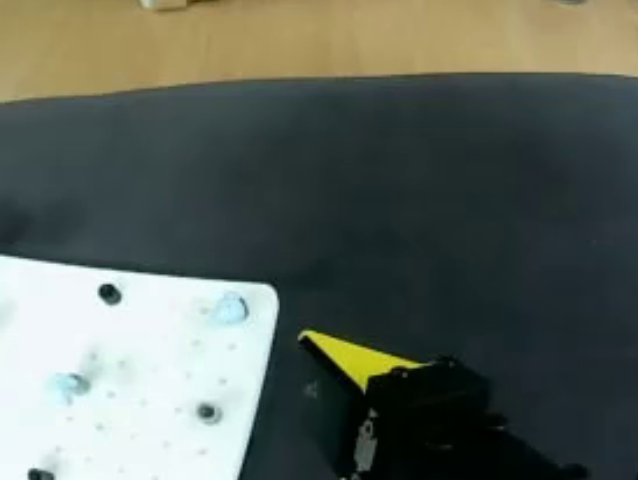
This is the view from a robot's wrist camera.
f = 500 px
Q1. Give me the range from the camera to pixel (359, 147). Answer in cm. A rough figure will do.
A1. 34 cm

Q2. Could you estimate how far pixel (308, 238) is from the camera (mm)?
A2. 308 mm

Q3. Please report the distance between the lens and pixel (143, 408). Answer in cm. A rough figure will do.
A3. 25 cm

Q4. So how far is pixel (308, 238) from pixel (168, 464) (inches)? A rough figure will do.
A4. 6 in

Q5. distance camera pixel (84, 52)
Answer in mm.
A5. 1705 mm

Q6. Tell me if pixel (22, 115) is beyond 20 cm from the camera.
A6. Yep

